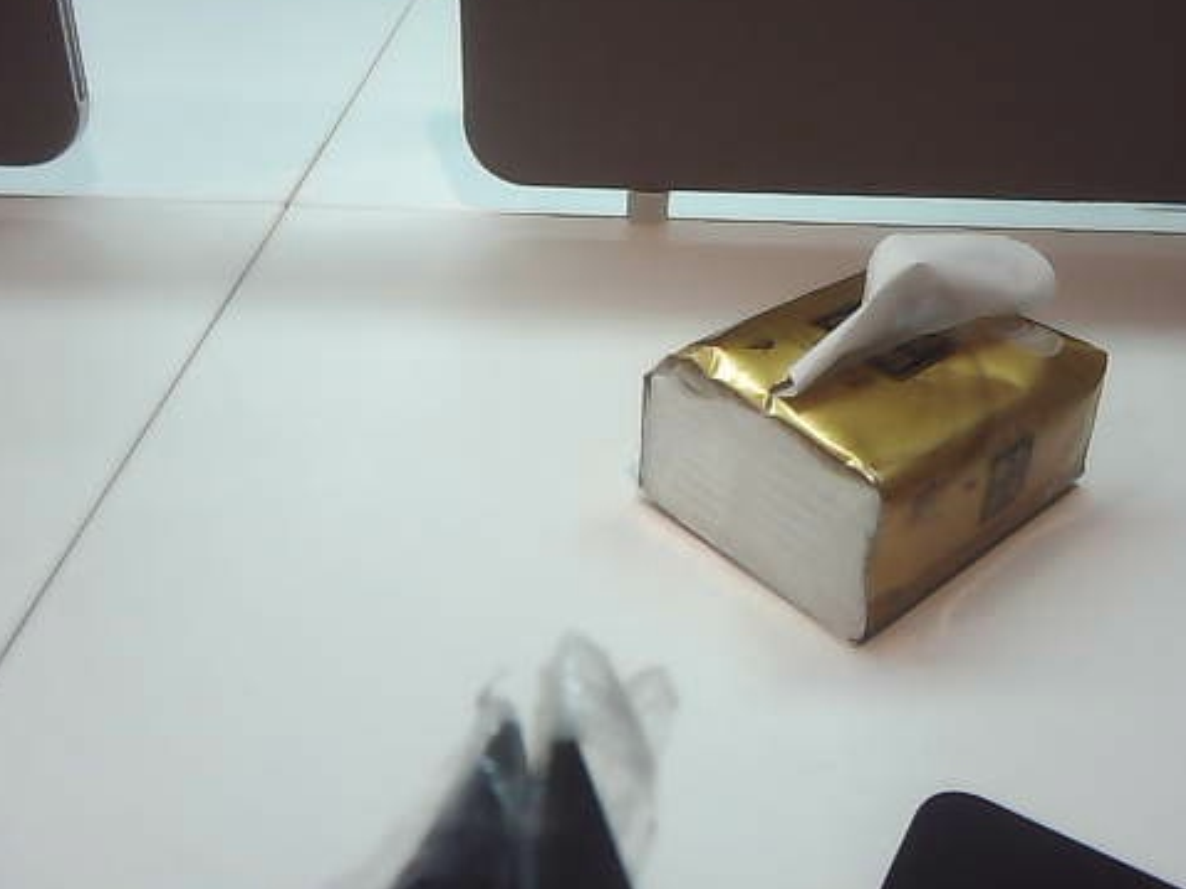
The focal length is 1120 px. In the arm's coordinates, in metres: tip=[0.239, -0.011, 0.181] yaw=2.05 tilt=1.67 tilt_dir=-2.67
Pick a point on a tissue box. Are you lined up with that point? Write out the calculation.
Tissue box: pixel (877, 456)
Where the gripper would land if lowered straight down: below the picture
Error right in the picture ≈ 0.079 m
Error up in the picture ≈ 0.213 m
Picture right, in the arm's axes = (cos(yaw), sin(yaw)) = (cos(2.05), sin(2.05)) = (-0.461, 0.887)
Picture up, in the arm's axes = (-sin(yaw), cos(yaw)) = (-0.887, -0.461)
Move = error right · picture right + error up · picture up = 0.079 · (-0.461, 0.887) + 0.213 · (-0.887, -0.461) = (-0.225, -0.028) m
New position = tip + move = (0.239, -0.011) + (-0.225, -0.028) = (0.014, -0.039) m
Length of the move = √((-0.225)² + (-0.028)²) = 0.227 m
Lined up (within 0.02 m)? 0.227 ≥ 0.02, so no
